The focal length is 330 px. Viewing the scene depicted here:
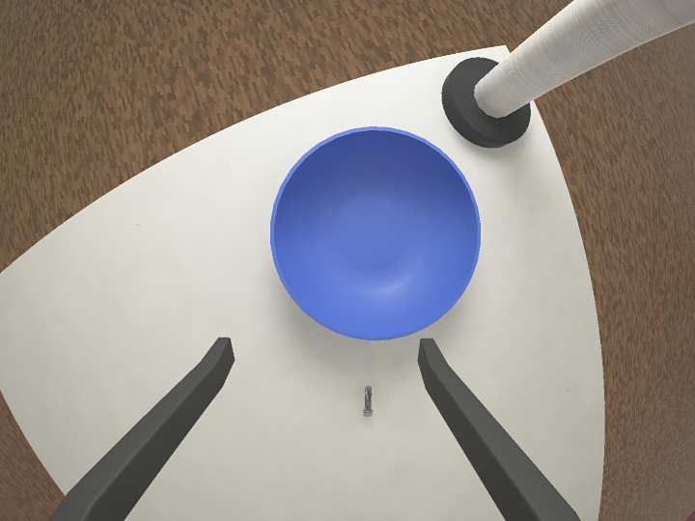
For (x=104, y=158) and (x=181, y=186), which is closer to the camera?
(x=181, y=186)

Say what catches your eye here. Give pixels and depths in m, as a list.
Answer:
- bolt [368,401]: 0.286 m
- bowl [375,233]: 0.278 m

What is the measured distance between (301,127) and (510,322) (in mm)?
267

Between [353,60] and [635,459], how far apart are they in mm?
2592

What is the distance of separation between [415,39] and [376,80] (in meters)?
0.945

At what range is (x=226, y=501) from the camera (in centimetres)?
29.0

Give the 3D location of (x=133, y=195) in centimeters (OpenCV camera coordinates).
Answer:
(-19.7, -6.0, 26.0)

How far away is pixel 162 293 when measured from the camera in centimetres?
27.0

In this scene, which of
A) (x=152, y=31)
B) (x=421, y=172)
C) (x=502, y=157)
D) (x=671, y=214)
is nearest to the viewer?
(x=421, y=172)

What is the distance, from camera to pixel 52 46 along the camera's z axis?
0.826 m

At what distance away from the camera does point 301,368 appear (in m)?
0.285

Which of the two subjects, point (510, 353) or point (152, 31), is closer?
point (510, 353)

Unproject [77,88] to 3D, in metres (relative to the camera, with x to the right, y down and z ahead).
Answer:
(-1.037, -0.663, 0.867)

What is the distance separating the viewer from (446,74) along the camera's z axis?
0.276 meters

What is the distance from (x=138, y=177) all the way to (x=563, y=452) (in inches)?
22.88

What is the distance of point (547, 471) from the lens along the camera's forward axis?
0.325 meters

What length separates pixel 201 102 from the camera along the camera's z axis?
36.46 inches

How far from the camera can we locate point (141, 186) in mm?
260
